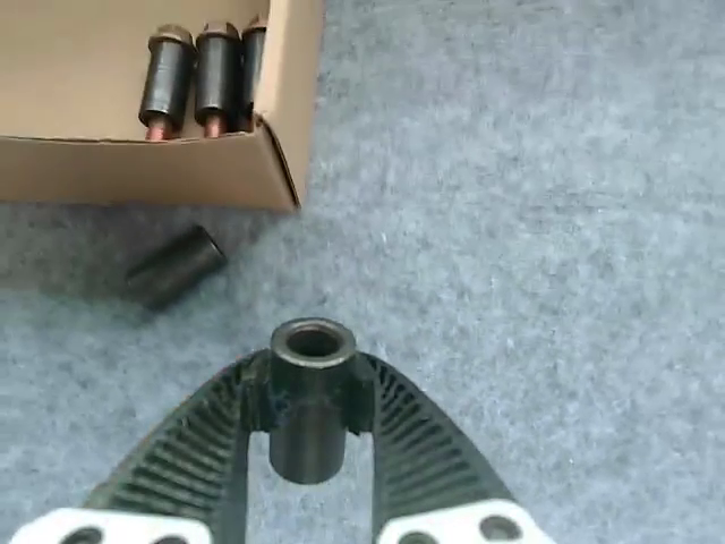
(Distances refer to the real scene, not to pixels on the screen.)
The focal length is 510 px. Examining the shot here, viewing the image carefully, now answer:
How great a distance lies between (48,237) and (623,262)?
0.742 feet

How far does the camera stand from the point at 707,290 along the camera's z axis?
0.190 metres

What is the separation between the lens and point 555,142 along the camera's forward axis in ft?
0.693

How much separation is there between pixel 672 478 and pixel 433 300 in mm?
98

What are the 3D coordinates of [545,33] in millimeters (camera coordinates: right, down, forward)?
(84, -102, 228)

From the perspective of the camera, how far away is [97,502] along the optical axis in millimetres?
77

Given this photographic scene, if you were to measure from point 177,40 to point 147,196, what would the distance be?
66 millimetres

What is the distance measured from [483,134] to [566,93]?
1.60 inches

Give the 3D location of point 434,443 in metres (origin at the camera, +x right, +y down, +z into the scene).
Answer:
(0.014, 0.032, 0.093)

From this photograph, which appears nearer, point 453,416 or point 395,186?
point 453,416

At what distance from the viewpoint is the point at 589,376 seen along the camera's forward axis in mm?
183

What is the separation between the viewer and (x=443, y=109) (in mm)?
219

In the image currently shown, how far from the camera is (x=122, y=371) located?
19.1 cm

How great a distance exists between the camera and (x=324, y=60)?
0.751 ft

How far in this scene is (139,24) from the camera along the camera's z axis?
0.790 feet

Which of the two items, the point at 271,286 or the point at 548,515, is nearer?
the point at 548,515

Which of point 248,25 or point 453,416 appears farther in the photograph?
point 248,25

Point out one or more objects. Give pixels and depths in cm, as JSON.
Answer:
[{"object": "box", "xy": [136, 171], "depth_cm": 17.2}]
